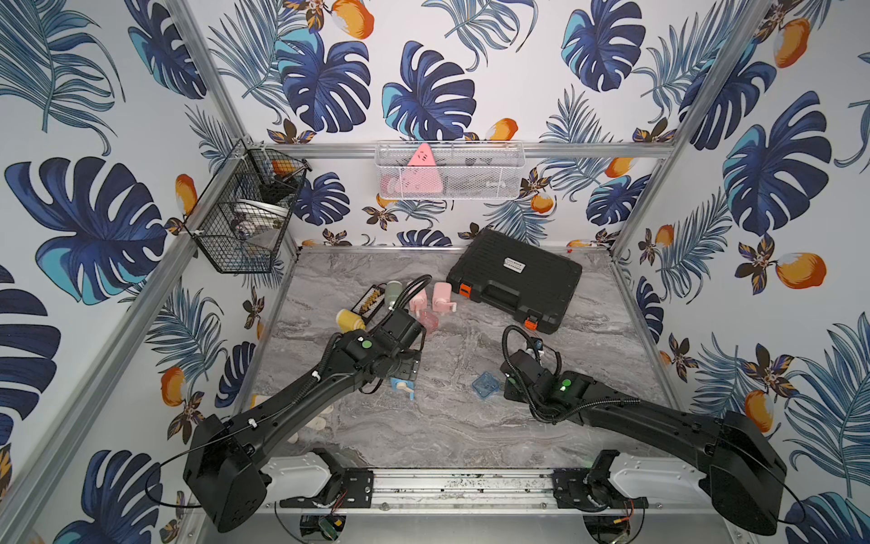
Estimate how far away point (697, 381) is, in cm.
87.9
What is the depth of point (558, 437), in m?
0.84
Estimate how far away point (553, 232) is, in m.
1.23
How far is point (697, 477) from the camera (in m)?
0.50
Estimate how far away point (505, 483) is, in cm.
77.1
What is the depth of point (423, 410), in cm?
87.9
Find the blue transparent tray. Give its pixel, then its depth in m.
(485, 384), 0.922 m
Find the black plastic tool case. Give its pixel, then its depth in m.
(548, 285), 1.049 m
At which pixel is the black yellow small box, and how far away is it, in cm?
(368, 301), 108.0 cm
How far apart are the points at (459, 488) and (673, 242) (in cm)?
87.8
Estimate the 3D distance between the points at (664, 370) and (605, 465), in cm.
49.4
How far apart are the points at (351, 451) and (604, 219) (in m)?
1.08
